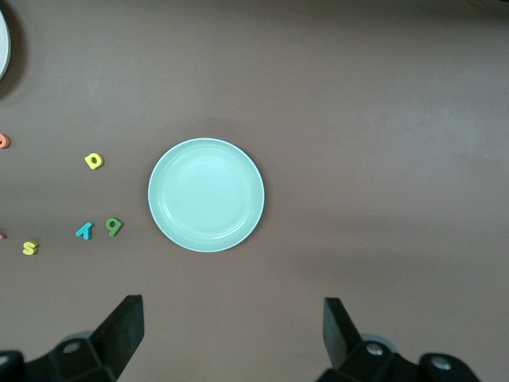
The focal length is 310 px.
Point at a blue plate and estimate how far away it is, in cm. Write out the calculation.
Location: (205, 186)
Edges: (148, 194), (263, 194)
Size in pixels = 263 - 148 = 115 px
Real size ~ 19.7 cm
Distance = focal length * real size / size in pixels = 310 * 19.7 / 115 = 53.1 cm
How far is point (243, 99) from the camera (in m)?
0.527
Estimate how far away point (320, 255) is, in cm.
57.4
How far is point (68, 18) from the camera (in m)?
0.502
